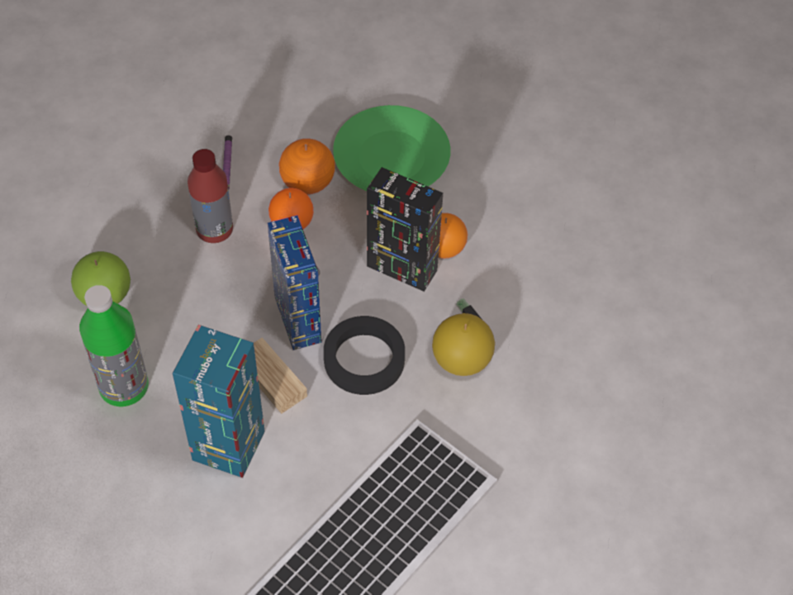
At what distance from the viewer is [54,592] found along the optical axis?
161.9 centimetres

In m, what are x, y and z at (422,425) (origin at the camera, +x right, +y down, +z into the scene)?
(0.033, 0.162, 1.737)

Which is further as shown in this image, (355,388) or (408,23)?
(408,23)

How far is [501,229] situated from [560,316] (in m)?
0.163

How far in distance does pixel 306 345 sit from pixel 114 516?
0.332 meters

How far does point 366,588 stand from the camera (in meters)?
1.614

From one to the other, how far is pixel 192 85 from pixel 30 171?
275 mm

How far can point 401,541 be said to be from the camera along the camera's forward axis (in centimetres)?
164.5

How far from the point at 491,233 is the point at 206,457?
52.0cm

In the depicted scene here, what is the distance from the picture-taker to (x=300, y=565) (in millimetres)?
1625

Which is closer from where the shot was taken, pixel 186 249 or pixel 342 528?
pixel 342 528

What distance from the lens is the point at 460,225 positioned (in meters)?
1.866

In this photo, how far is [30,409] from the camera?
5.757 feet

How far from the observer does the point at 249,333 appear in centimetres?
182.5

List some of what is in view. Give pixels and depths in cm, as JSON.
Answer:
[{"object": "block", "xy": [277, 378], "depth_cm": 176.2}, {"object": "box", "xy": [295, 282], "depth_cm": 168.3}]

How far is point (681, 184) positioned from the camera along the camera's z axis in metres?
1.979

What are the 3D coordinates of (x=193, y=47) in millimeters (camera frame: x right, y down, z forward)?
(-312, -385, 2112)

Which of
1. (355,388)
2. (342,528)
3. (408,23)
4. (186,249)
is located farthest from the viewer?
(408,23)
